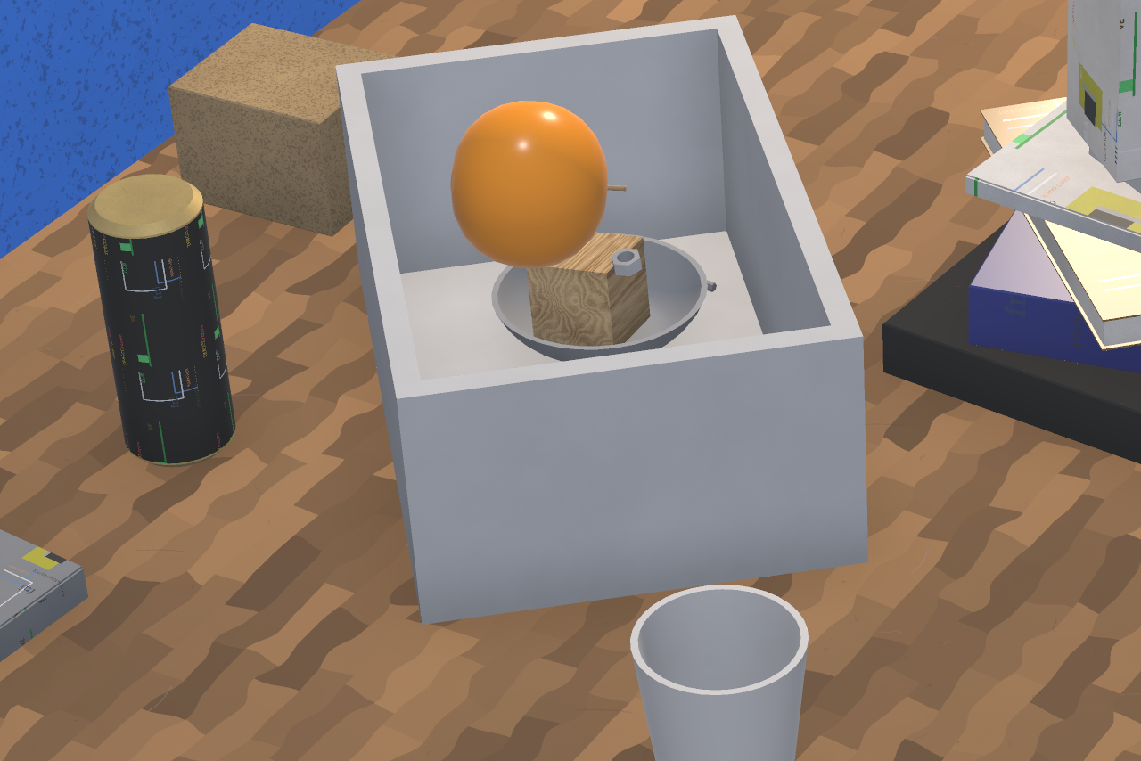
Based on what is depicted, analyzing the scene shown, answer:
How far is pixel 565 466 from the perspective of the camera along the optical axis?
149.8 cm

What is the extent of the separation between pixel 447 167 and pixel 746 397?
1.008 ft

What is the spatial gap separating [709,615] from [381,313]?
0.224 m

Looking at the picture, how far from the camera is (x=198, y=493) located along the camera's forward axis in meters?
1.628

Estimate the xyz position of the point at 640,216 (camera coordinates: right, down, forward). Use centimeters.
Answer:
(3.6, -8.4, 177.4)

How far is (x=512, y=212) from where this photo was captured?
5.311 ft

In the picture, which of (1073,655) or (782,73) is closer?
(1073,655)

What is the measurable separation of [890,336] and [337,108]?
0.323 meters

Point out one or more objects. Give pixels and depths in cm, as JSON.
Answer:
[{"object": "can", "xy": [162, 319], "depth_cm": 159.7}, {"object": "block", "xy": [589, 296], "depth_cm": 166.3}]

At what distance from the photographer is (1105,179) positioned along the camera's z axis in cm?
163.9

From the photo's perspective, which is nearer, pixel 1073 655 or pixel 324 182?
pixel 1073 655

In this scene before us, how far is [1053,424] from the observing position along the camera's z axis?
1.619 m

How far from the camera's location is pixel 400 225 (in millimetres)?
1757

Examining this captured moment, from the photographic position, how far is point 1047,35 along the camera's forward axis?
76.48 inches

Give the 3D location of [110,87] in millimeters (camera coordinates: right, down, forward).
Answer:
(-290, -185, 2205)

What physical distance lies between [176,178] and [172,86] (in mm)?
221

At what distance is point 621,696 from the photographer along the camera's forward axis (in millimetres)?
1483

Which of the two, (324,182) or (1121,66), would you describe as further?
(324,182)
